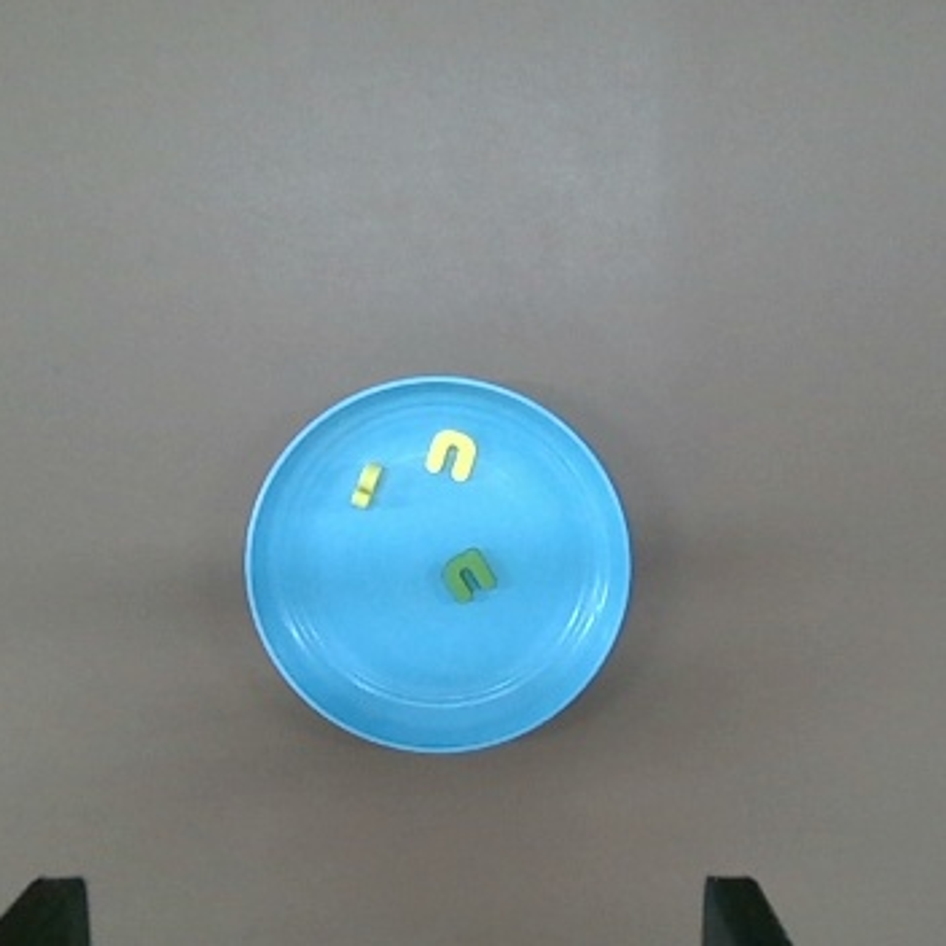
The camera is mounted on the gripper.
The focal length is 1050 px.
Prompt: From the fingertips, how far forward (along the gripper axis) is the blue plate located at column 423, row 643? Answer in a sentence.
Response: Along the tool axis, the blue plate located at column 423, row 643 sits beyond the tool tip by 0.393 meters.

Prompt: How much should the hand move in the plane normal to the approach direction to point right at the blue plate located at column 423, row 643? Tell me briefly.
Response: Move the gripper 0.013 meters left and 0.046 meters down.

